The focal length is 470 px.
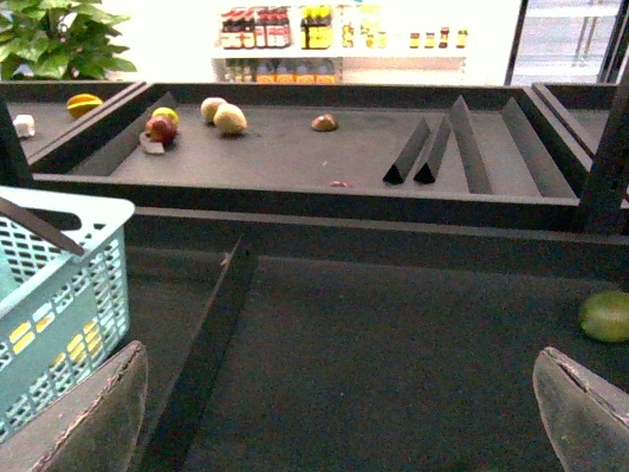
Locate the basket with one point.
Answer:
(30, 310)

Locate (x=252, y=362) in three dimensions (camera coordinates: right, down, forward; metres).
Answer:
(-0.083, 0.170, 0.624)

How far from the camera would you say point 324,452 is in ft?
1.668

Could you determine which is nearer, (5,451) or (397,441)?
(5,451)

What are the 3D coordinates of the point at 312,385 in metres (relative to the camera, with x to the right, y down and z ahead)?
(-0.002, 0.189, 0.589)

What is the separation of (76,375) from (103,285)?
0.105 metres

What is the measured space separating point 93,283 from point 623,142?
71.9 cm

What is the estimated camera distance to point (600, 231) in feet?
2.468

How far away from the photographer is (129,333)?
64.2 cm

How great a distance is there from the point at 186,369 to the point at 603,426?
490mm

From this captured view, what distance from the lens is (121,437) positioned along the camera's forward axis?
3.27 inches

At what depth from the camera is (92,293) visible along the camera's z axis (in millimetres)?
514

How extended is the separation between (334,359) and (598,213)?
1.551 ft

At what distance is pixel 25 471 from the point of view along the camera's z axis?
0.061m

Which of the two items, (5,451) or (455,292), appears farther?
(455,292)

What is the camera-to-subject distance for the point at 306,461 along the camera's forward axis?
499 millimetres

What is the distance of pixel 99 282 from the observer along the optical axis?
0.522 m

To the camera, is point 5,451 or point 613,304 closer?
point 5,451
